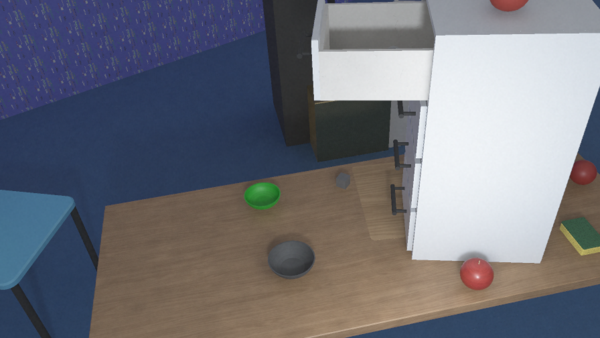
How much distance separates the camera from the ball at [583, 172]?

It's 140 cm away.

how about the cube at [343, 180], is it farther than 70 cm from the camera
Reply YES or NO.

YES.

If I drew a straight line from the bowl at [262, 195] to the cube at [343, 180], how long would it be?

23 cm or so.

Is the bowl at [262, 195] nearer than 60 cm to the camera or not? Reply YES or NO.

NO.

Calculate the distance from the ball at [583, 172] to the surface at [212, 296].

Estimated: 99 cm.

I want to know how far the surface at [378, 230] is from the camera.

136 cm, roughly.

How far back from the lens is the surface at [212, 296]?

123 cm from the camera.

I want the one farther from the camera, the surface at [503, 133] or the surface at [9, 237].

The surface at [9, 237] is further away.

